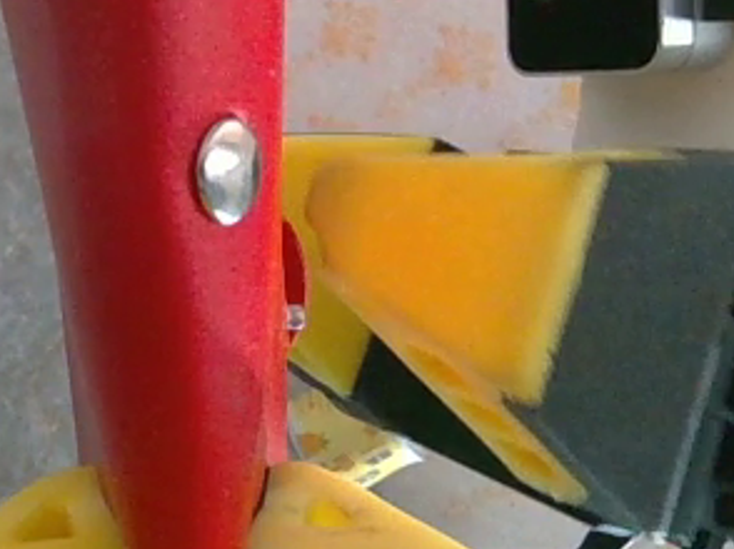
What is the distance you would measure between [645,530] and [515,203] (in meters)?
0.05

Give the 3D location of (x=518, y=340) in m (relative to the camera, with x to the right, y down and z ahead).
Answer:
(0.019, 0.008, 0.136)

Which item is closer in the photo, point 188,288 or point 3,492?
point 188,288

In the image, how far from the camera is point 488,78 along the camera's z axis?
76.5 cm

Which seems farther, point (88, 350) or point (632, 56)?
point (632, 56)

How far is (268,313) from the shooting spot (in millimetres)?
66

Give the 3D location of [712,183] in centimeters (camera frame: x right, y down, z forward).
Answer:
(4.8, -1.3, 14.9)

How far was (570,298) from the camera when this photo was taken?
0.14 meters

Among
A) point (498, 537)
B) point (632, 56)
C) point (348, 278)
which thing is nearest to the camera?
point (348, 278)

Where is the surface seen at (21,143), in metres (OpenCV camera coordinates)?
(-0.197, -0.074, 0.536)

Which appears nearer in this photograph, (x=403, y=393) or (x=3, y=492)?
(x=403, y=393)

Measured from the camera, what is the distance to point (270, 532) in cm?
8.1

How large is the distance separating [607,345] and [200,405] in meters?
0.09

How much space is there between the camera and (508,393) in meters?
0.14

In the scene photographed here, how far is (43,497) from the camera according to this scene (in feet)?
0.27

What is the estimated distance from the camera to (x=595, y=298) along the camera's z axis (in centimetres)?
13.9

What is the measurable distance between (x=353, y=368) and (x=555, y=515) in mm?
593

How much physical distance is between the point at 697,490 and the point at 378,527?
0.10 metres

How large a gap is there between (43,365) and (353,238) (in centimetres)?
33.7

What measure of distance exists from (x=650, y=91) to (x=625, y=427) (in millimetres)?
92

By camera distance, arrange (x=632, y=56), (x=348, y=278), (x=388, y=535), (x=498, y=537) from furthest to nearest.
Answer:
1. (x=498, y=537)
2. (x=632, y=56)
3. (x=348, y=278)
4. (x=388, y=535)

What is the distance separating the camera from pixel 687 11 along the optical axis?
7.85 inches

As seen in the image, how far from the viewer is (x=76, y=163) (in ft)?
0.19
